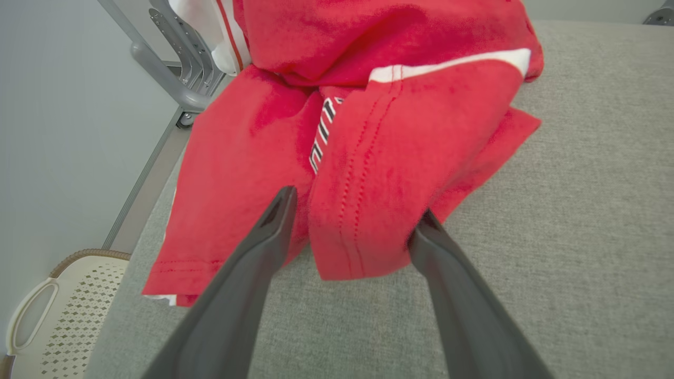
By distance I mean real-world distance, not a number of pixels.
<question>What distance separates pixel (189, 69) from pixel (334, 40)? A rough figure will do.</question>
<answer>68 cm</answer>
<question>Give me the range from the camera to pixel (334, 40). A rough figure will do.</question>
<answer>12 cm</answer>
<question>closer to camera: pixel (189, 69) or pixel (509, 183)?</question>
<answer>pixel (509, 183)</answer>
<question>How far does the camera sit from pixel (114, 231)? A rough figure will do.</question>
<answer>51 cm</answer>
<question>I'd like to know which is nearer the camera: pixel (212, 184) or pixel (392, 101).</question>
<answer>pixel (392, 101)</answer>
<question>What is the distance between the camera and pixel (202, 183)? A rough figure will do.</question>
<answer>14 cm</answer>
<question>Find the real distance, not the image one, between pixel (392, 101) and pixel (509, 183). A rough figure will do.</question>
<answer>10 cm</answer>
